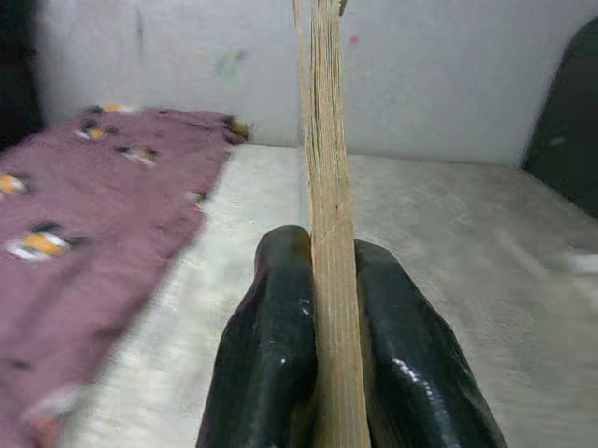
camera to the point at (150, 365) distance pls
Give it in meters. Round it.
0.54 m.

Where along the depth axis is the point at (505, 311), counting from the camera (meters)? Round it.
0.71 m.

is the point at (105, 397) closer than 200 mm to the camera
No.

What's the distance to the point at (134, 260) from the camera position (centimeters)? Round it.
70 cm.

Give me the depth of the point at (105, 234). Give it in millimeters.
777 mm.

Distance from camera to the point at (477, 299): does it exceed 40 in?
No.

